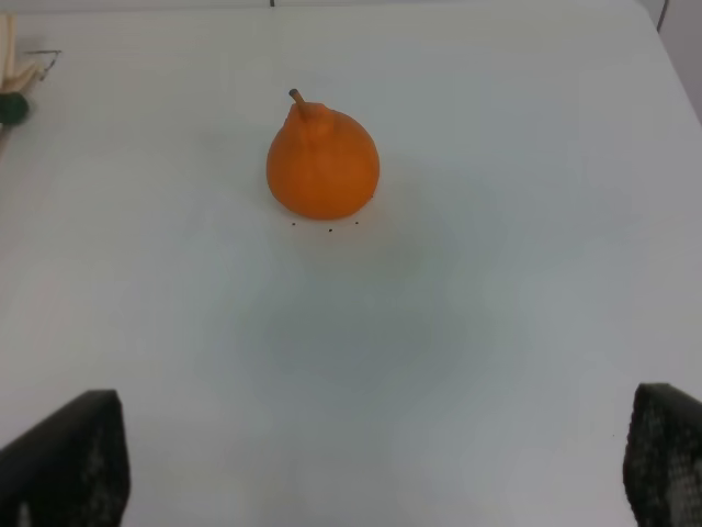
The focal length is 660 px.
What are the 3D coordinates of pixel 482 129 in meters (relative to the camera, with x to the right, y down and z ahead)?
(0.115, -0.120, 0.572)

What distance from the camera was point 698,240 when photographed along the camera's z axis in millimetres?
479

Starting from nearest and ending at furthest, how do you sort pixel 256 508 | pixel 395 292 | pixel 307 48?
pixel 256 508 → pixel 395 292 → pixel 307 48

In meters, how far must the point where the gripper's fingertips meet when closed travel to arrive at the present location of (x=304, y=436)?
0.29

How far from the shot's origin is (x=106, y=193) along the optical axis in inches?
21.57

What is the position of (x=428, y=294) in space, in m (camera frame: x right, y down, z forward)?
(0.056, 0.019, 0.462)

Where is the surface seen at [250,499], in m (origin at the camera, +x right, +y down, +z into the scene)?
(-0.056, 0.131, 0.377)

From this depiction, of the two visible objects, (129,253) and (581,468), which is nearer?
(581,468)

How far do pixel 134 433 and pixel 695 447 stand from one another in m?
0.37

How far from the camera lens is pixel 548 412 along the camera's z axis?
15.76 inches

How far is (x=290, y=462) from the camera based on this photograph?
1.278 feet

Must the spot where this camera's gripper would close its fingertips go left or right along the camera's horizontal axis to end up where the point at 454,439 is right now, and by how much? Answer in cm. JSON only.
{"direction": "right", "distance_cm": 5.8}

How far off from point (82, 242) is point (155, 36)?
0.29 metres

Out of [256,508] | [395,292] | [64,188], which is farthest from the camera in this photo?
[64,188]

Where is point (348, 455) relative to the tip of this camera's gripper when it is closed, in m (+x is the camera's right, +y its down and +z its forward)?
(-0.005, 0.080, 0.271)

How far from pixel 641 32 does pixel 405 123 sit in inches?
10.38

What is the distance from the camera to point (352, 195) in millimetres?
469

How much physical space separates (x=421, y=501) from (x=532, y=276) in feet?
0.59

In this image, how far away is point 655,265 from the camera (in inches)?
18.39

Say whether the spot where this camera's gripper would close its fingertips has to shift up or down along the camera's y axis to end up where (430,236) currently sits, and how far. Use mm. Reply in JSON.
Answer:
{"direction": "up", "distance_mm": 54}

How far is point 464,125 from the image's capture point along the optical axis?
57.7cm

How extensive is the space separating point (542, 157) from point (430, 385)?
23.4 centimetres

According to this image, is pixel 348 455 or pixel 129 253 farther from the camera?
pixel 129 253

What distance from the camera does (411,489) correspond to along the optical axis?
37.5 cm

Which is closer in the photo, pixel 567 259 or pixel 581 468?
pixel 581 468

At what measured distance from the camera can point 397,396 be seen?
1.353 feet

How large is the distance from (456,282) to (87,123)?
0.38 meters
